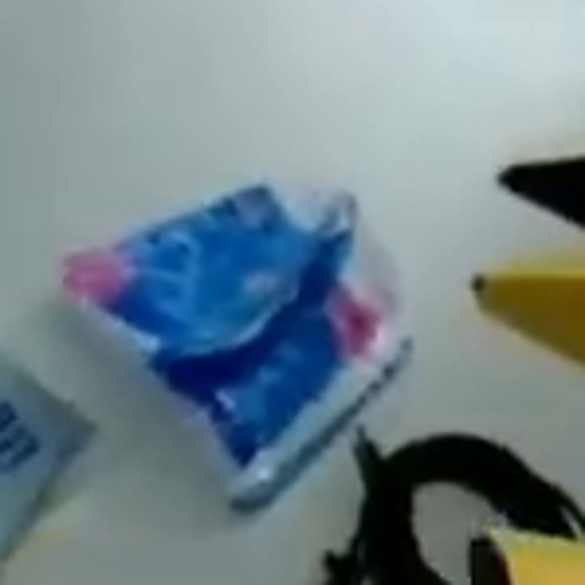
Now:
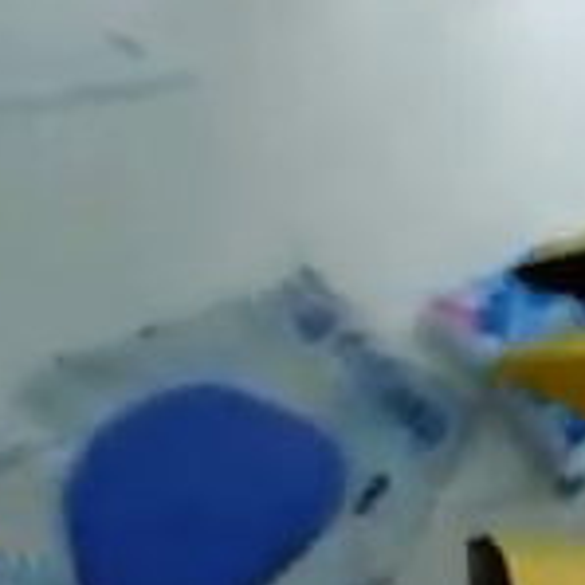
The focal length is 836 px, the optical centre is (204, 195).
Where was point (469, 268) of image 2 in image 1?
[144, 220]
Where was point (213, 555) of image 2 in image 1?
out of view
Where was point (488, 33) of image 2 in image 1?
out of view
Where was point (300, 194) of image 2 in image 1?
out of view
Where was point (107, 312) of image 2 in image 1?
out of view
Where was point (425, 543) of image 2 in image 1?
out of view
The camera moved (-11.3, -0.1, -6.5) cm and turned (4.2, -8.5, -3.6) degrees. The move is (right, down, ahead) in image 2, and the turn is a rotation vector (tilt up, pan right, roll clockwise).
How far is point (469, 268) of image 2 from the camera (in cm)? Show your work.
Match in image 1: (144, 220)
Lens distortion: too large to triangulate
Depth by eye ≈ 42.3 cm
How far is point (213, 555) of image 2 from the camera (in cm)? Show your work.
Match in image 1: out of view, so can't triangulate
Depth by eye ≈ 24.2 cm
